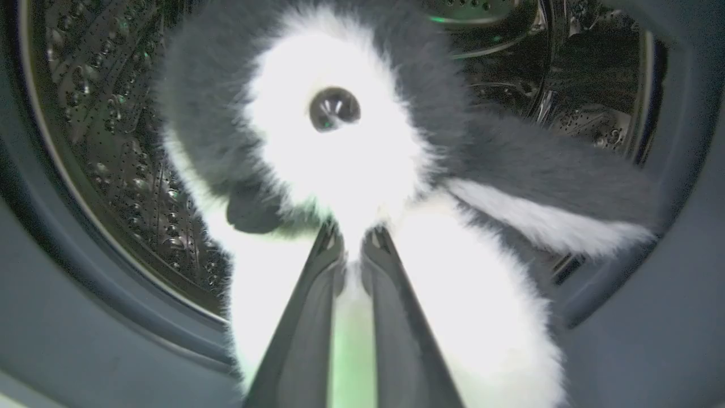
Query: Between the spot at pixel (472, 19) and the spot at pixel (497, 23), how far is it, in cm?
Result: 3.5cm
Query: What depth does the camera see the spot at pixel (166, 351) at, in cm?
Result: 18.2cm
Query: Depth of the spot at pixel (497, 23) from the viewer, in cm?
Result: 36.1cm
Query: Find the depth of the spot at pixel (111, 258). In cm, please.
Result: 18.4cm
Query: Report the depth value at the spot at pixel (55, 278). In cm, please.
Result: 15.0cm
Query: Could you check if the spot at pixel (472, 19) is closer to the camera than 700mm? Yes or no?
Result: yes
